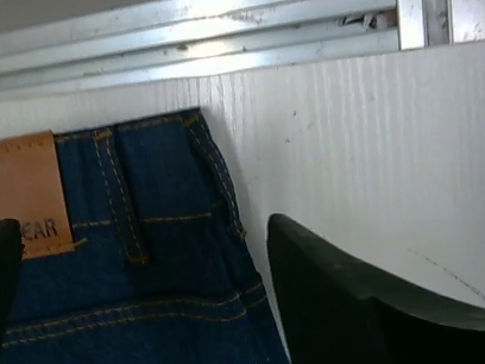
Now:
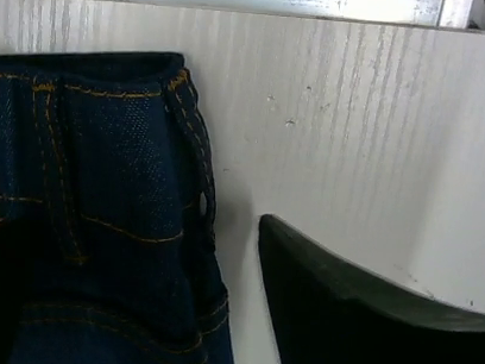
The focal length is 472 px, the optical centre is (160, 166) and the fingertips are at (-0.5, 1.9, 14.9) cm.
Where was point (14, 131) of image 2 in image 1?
[81, 174]
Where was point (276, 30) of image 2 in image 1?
[265, 78]
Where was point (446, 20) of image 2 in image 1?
[405, 47]
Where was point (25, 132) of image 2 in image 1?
[89, 173]
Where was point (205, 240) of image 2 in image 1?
[230, 232]
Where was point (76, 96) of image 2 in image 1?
[127, 134]
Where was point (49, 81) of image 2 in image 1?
[106, 129]
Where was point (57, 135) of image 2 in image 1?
[117, 164]
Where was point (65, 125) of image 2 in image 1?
[121, 157]
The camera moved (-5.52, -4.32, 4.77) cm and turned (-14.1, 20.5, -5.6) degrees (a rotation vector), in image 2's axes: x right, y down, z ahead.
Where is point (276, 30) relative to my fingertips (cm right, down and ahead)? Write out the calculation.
Same point in image 1: (265, 78)
Lens distortion: small
With the camera's turn undone = (265, 78) rotated by (14.1, -20.5, 5.6) degrees = (110, -46)
Parallax in x = 110 - 276 = -166 px
Pixels from centre = 110 - 160 = -50 px
Depth = (focal length * move right - pixels from centre * move ahead) / parallax = (472 * (-5.52) - (-50) * 4.77) / (-166) = (-2605.44 - (-238.5)) / (-166) = -2366.94 / (-166) = 14.3 cm
Right of the camera = (x - centre x) * depth / focal length = (276 - 160) * 14.3 / 472 = 3.5 cm
Down from the camera = (y - centre y) * depth / focal length = (30 - 166) * 14.3 / 472 = -4.1 cm
From the fingertips = (right, down, depth) - fingertips = (3.5, -4.1, 14.3) - (-0.5, 1.9, 14.9) = (4.0, -6.0, -0.6) cm
Between the fingers? no
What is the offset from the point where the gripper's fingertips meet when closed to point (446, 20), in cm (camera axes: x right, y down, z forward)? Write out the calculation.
Same point in image 1: (405, 47)
Lens distortion: small
With the camera's turn undone = (405, 47) rotated by (14.1, -20.5, 5.6) degrees = (244, -49)
Parallax in x = 244 - 446 = -202 px
Pixels from centre = 244 - 160 = 84 px
Depth = (focal length * move right - pixels from centre * move ahead) / parallax = (472 * (-5.52) - 84 * 4.77) / (-202) = (-2605.44 - 400.68) / (-202) = -3006.12 / (-202) = 14.9 cm
Right of the camera: about 9.2 cm
Down from the camera: about -4.7 cm
From the fingertips = (right, down, depth) - fingertips = (9.2, -4.7, 14.9) - (-0.5, 1.9, 14.9) = (9.7, -6.6, 0.0) cm
Between the fingers? no
